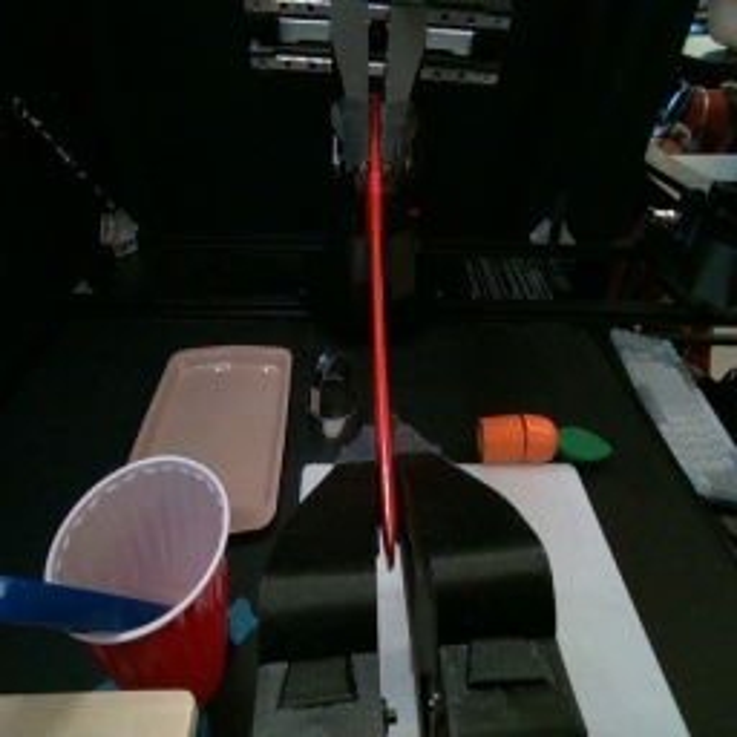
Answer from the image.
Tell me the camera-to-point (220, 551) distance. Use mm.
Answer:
237
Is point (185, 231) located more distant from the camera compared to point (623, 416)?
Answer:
yes
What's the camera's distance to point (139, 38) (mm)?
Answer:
662
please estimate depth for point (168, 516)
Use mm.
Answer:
287
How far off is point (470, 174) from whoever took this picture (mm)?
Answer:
765
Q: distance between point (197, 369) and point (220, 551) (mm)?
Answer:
330
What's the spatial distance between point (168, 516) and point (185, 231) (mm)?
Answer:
592
